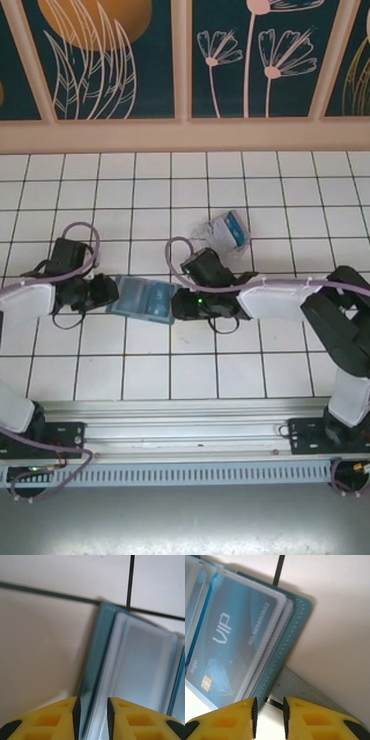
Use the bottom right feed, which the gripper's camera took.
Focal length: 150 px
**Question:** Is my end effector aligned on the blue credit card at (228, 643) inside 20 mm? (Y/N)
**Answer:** N

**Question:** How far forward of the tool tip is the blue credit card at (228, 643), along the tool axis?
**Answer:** 24 mm ahead.

